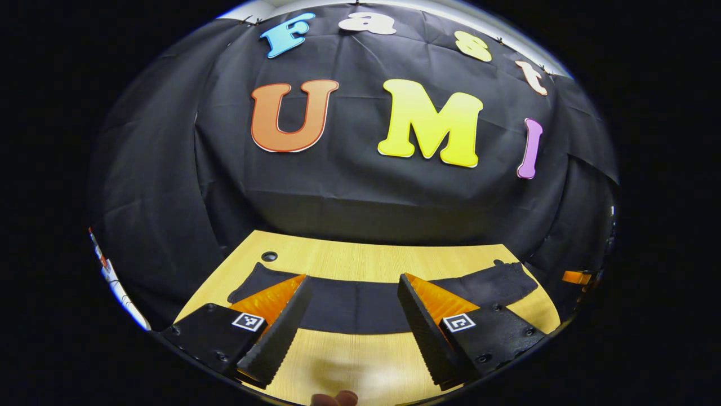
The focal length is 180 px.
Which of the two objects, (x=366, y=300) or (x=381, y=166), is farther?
(x=381, y=166)

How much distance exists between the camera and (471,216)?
2.010 ft

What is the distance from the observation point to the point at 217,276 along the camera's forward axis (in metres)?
0.36

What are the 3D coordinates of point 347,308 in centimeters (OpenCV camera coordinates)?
(-2.7, 26.2, 34.7)

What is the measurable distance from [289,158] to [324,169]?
13.0 centimetres

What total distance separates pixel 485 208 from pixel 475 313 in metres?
0.69

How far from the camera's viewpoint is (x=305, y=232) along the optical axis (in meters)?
0.66

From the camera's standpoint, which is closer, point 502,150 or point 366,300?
point 366,300

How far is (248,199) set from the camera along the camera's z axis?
60.0 centimetres

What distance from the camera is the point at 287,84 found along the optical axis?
45.8 cm

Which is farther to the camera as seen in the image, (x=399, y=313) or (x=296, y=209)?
(x=296, y=209)

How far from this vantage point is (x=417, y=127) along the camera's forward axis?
50.1cm

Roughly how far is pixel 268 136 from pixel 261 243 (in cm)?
42.6

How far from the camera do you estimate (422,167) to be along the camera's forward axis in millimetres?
547

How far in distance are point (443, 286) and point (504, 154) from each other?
1.926 feet

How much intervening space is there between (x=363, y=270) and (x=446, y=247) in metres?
0.37

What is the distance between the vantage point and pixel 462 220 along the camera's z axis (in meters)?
0.62

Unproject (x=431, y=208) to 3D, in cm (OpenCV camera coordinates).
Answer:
(25.2, 0.8, 59.9)

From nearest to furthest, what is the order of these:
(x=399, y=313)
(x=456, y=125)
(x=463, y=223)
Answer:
(x=399, y=313)
(x=456, y=125)
(x=463, y=223)

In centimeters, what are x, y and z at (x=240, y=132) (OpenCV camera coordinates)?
(-44.2, -30.9, 50.8)

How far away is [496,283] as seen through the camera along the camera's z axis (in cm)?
40.5

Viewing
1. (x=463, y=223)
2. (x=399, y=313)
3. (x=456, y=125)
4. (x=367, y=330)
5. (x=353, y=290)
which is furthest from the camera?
(x=463, y=223)

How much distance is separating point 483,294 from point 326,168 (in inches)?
26.10
